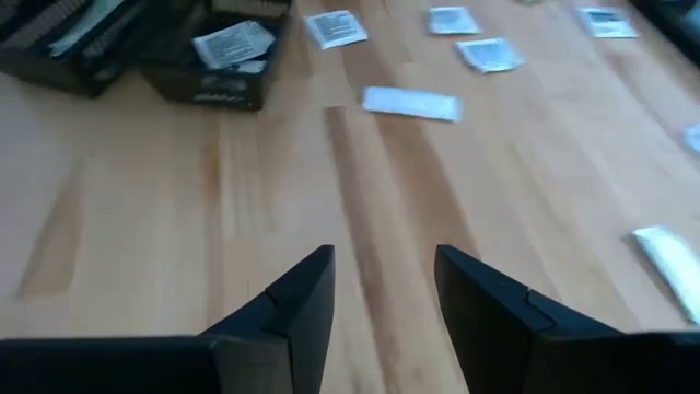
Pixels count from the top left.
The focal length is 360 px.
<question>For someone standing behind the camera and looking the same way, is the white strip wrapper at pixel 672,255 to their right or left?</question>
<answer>Right.</answer>
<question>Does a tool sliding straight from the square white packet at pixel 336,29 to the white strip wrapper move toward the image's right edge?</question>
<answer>Yes.</answer>
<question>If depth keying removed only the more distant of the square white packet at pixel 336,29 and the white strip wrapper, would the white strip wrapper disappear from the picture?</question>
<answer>No.</answer>
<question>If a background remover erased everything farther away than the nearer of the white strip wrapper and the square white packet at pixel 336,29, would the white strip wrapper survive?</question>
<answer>Yes.</answer>
